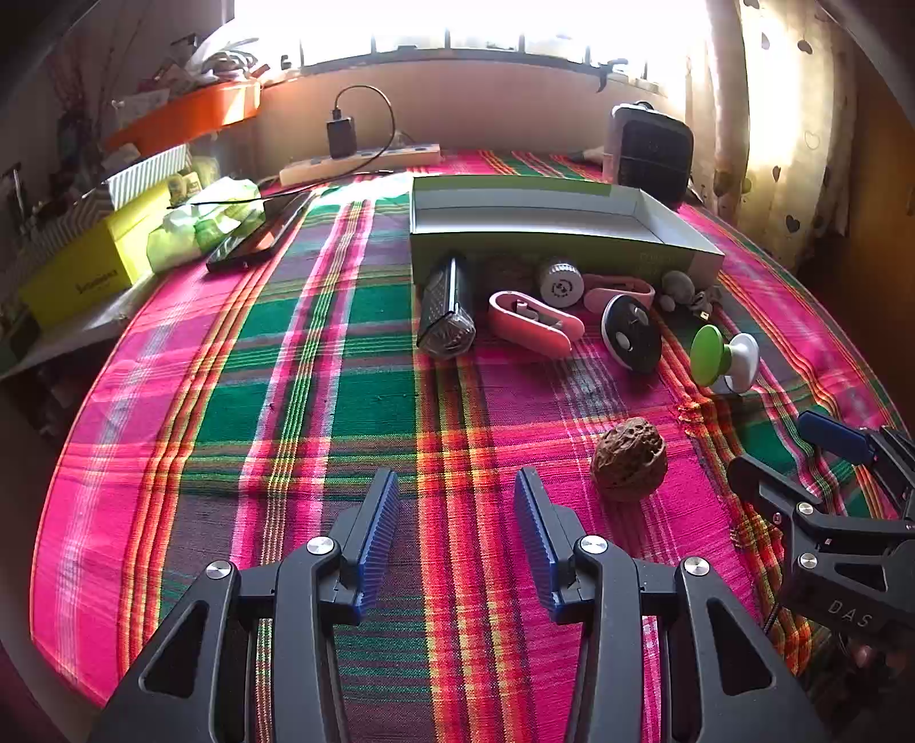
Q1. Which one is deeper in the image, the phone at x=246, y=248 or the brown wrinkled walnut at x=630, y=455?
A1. Farther: the phone

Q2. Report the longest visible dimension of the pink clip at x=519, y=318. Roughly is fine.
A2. I'd put the pink clip at x=519, y=318 at 5 centimeters.

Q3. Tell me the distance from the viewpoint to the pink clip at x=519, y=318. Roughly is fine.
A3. Depth: 17 centimeters.

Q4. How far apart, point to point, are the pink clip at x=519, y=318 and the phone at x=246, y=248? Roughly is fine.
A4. My estimate is 26 centimeters.

